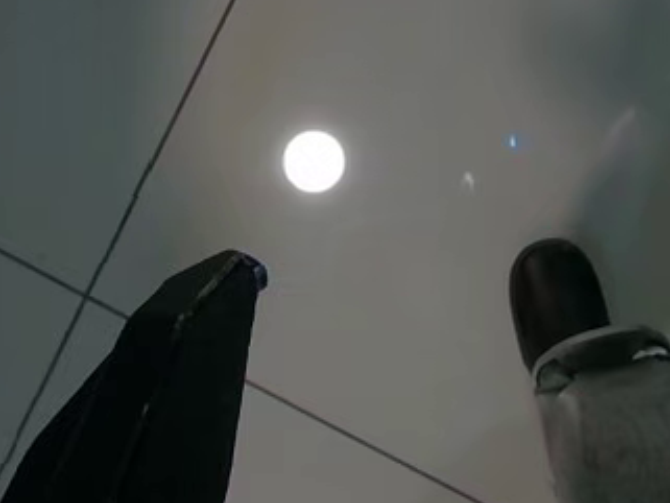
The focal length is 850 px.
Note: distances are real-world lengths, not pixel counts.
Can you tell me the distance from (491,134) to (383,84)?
95 millimetres

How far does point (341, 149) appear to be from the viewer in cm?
68.1

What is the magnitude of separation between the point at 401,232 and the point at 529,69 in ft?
0.54

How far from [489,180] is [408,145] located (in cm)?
7.1

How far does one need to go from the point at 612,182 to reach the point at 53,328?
478mm

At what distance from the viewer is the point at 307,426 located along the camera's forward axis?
722 mm

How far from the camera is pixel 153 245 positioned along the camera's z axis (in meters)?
0.72

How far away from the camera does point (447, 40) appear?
2.130 ft

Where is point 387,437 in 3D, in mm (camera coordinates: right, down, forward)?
(45, 151, 717)

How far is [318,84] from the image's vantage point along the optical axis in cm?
67.4

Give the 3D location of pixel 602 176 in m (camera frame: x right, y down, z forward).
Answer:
(0.212, -0.059, 0.652)

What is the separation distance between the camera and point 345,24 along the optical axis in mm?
660

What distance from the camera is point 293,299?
2.327 feet

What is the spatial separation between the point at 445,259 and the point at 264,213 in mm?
152

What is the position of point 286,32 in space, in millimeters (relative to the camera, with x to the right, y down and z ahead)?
(-38, -175, 669)

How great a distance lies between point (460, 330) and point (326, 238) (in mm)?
132

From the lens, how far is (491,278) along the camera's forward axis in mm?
683

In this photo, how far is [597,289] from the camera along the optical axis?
65.5cm
